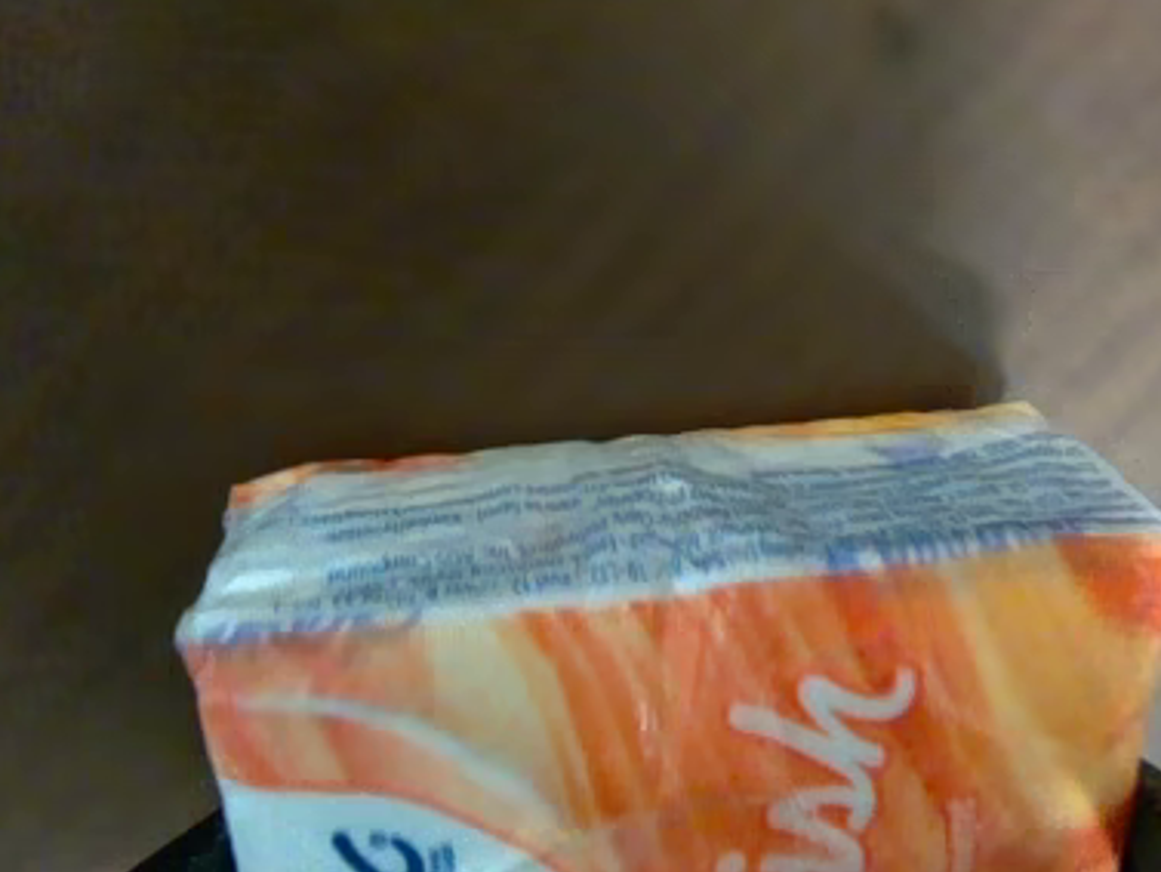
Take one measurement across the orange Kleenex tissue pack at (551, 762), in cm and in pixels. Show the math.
True size ≈ 6.7 cm
Edges: (223, 789), (1146, 714)
Size in pixels = √((1146 − 223)² + (789 − 714)²) = 926 px
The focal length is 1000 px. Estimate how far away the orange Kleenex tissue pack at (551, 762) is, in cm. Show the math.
Depth = focal length × true size / size in pixels = 1000 × 6.7 / 926 = 7.2 cm
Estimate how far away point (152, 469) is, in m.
0.085
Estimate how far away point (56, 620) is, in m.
0.088
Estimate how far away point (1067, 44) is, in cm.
8.9
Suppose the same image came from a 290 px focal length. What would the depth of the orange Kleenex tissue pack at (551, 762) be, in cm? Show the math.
Depth = focal length × true size / size in pixels = 290 × 6.7 / 926 = 2.1 cm
